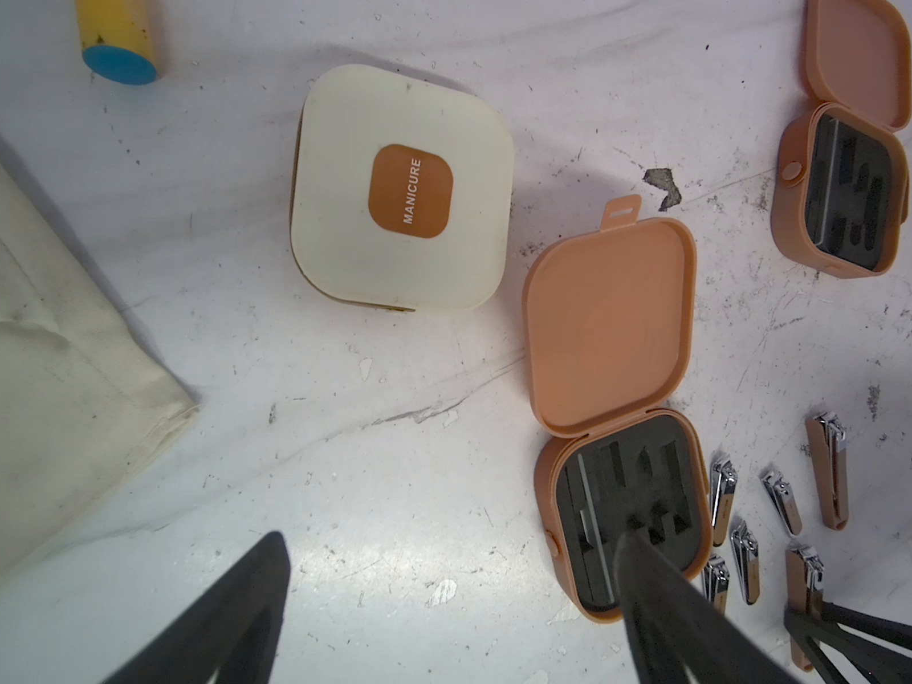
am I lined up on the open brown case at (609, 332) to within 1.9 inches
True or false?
False
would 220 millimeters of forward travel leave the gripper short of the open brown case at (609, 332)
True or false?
False
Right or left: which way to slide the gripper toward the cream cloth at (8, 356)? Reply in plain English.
To reach the cream cloth at (8, 356), the hand has to go left.
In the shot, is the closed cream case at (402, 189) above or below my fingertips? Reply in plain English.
In the shot, the closed cream case at (402, 189) is above the fingertips.
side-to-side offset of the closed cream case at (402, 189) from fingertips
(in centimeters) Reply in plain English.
Compared with the fingertips, the closed cream case at (402, 189) sits off to the side by 2.8 centimeters to the left.
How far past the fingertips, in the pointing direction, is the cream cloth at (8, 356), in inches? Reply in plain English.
The approach depth from the fingertips to the cream cloth at (8, 356) is about 3.3 inches.
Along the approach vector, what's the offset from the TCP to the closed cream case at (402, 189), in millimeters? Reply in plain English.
In the gripper's forward direction, the gap from the tips to the closed cream case at (402, 189) measures 138 millimeters.
